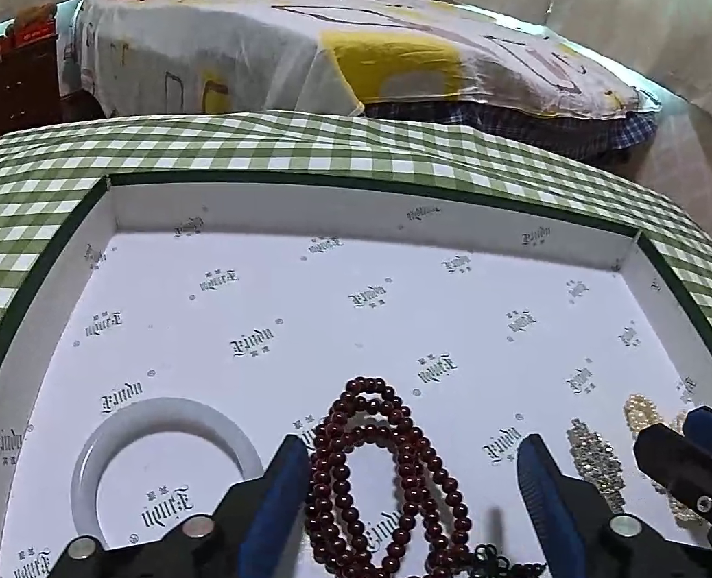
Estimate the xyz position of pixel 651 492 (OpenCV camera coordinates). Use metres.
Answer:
(0.125, 0.085, 0.132)

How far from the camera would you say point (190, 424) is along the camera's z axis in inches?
5.34

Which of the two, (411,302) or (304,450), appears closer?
(304,450)

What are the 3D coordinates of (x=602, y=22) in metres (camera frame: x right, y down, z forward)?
(0.848, -1.030, 1.143)

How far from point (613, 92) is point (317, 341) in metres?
1.27

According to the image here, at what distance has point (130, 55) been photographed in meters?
0.81

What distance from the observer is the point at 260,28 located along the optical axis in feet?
1.46

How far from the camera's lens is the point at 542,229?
9.17 inches

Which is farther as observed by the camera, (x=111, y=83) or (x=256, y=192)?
(x=111, y=83)

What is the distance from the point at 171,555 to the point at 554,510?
0.08m

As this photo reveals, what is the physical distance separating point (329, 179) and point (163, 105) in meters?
0.69

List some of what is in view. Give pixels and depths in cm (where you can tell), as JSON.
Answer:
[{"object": "white bangle", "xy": [167, 465]}, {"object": "dark red bead necklace", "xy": [387, 500]}, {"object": "pearl strand", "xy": [644, 414]}, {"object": "shallow white box lid", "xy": [359, 219], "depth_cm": 22.5}, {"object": "bed", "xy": [346, 54], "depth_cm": 40.6}]

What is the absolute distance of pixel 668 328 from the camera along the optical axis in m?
0.20

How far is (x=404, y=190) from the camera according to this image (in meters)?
0.22

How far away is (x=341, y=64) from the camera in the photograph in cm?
40.5

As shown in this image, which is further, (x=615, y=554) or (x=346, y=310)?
(x=346, y=310)

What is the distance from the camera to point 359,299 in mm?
196

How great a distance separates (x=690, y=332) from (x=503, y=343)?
11.8 centimetres
